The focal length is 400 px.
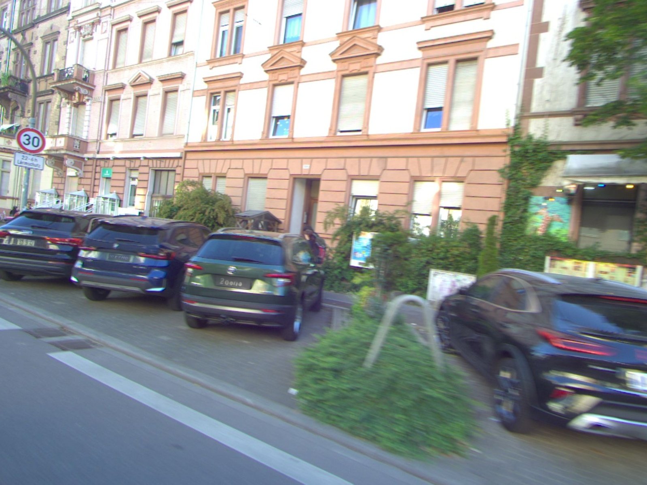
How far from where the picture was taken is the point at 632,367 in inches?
118

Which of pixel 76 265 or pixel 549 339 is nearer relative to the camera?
pixel 549 339

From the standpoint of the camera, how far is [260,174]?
1610cm

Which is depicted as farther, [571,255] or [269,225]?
[269,225]

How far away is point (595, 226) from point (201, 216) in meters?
12.6

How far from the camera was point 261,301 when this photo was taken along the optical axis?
5.57 metres

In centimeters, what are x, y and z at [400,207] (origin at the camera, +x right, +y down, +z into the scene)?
(246, -107, 1271)

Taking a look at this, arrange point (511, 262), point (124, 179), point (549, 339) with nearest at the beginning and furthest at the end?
1. point (549, 339)
2. point (511, 262)
3. point (124, 179)

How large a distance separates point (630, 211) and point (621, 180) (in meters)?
2.25

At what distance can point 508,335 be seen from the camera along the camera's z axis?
3.95 meters

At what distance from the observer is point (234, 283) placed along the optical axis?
5572mm

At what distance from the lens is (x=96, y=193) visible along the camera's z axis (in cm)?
2269

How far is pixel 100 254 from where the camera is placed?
6528mm

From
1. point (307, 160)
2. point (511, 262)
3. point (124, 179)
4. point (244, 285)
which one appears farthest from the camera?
point (124, 179)

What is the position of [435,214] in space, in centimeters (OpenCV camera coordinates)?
(344, -84, 1213)

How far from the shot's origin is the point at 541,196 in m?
10.5

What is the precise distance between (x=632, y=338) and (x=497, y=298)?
1664mm

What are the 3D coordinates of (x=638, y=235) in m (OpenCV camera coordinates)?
(7.59, -0.18, 9.34)

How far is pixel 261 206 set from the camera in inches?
640

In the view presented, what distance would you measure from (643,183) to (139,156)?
20191mm

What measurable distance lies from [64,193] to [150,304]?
2071cm

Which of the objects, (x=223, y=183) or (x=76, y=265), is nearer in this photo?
(x=76, y=265)

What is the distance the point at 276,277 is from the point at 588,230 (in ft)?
28.8
